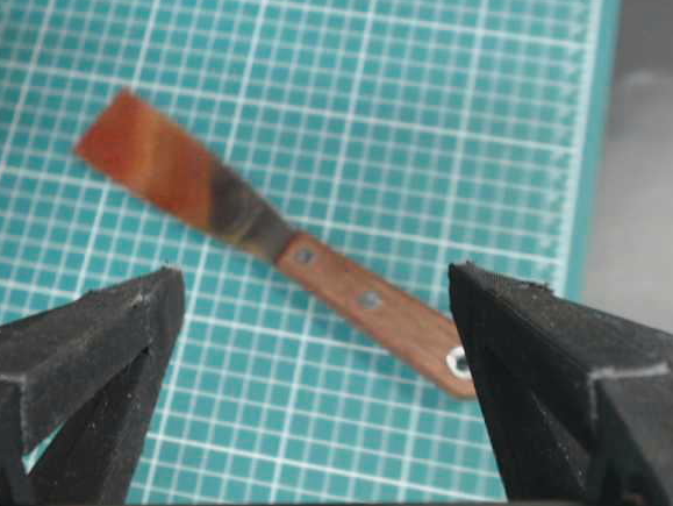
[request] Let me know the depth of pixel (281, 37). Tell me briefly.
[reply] Its depth is about 35.2 centimetres.
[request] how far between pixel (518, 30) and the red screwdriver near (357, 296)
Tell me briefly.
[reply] Somewhere around 15.4 centimetres.
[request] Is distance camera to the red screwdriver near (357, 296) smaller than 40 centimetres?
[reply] yes
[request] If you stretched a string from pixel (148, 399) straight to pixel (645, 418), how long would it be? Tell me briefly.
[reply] I'd say 9.4 centimetres.
